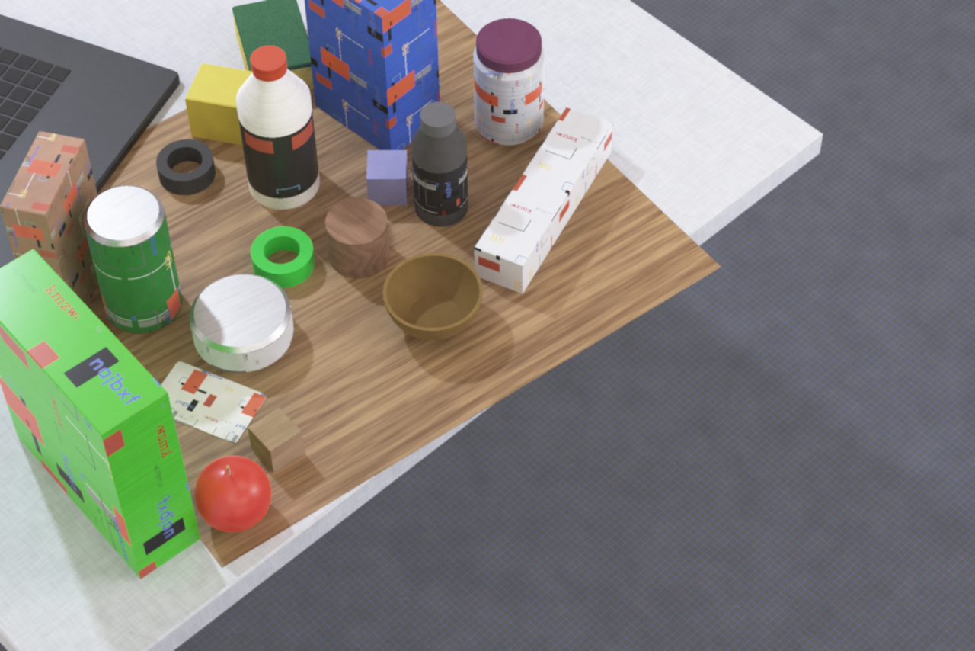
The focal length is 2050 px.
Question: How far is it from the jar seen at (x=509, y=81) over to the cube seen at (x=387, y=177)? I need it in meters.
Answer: ~0.14 meters

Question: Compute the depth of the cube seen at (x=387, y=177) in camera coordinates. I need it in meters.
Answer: ~1.81 meters

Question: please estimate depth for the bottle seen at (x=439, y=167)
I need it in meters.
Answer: ~1.75 meters

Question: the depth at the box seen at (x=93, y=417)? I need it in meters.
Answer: ~1.45 meters

